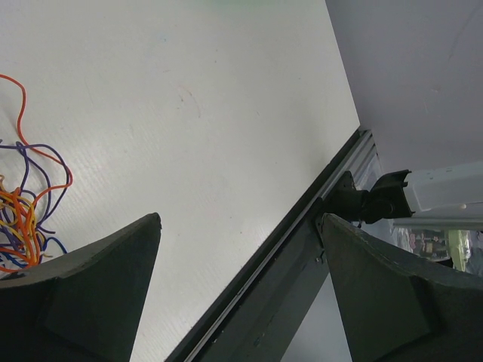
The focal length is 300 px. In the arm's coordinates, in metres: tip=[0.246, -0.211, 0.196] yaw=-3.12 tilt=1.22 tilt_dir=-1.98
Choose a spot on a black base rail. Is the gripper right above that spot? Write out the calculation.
Black base rail: at (249, 295)
Spot straight below the gripper: (93, 223)
Gap right in the image: about 0.214 m
Gap up in the image: about -0.098 m
Image right, in the arm's axes = (cos(yaw), sin(yaw)) = (cos(-3.12), sin(-3.12)) = (-1.000, -0.022)
Image up, in the arm's axes = (-sin(yaw), cos(yaw)) = (0.022, -1.000)
Move = gap right * image right + gap up * image up = 0.214 * (-1.000, -0.022) + (-0.098) * (0.022, -1.000) = (-0.216, 0.093) m
Target = tip + move = (0.246, -0.211) + (-0.216, 0.093) = (0.030, -0.118) m
Distance to move = sqrt((-0.216)^2 + 0.093^2) = 0.235 m
Lined up (within 0.02 m)? 0.235 >= 0.02, so no
